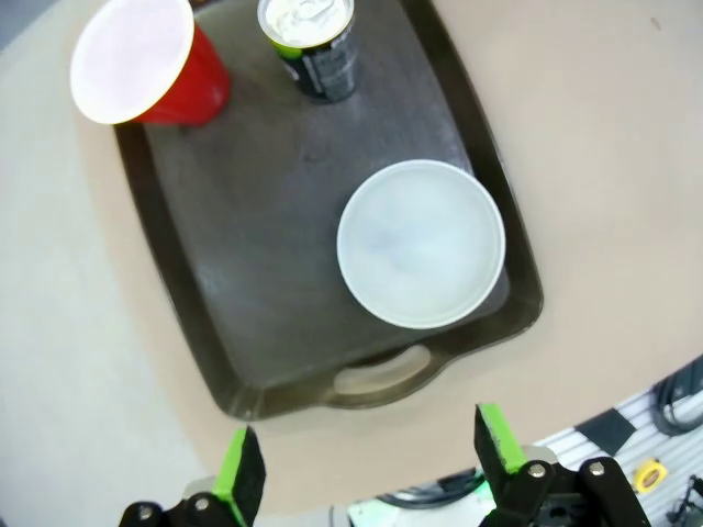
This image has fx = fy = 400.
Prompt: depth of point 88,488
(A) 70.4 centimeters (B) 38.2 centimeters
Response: B

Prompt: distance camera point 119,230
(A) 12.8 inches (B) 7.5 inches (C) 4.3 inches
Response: A

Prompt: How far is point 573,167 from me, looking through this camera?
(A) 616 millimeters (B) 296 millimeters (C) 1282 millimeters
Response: B

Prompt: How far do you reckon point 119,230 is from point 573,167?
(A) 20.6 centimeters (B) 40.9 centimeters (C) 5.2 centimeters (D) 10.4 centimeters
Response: B

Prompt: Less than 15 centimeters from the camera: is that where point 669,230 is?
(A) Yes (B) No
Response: B

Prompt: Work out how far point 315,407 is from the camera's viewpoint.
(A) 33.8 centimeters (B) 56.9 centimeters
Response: A

